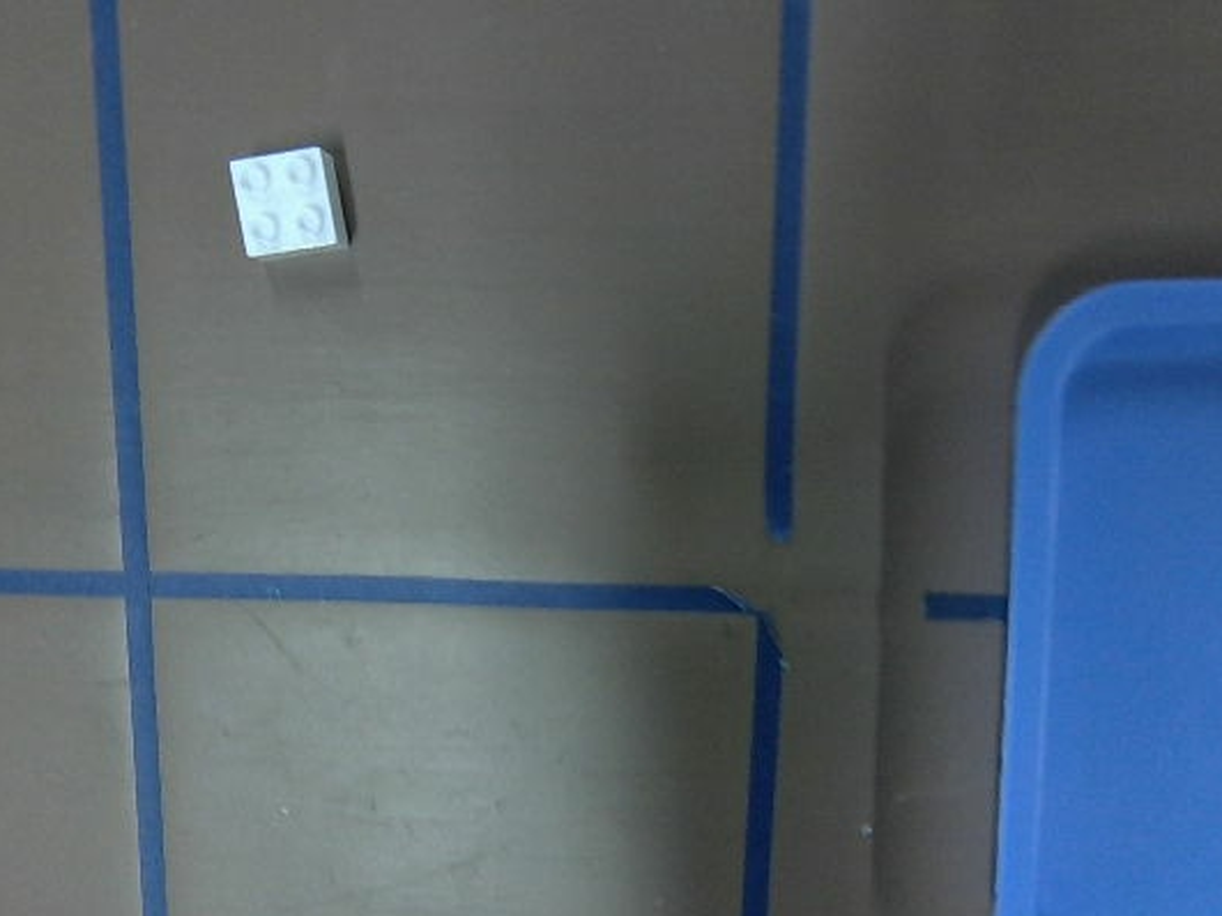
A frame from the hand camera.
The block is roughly 3.2 cm across.
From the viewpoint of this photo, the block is 31.7 cm away.
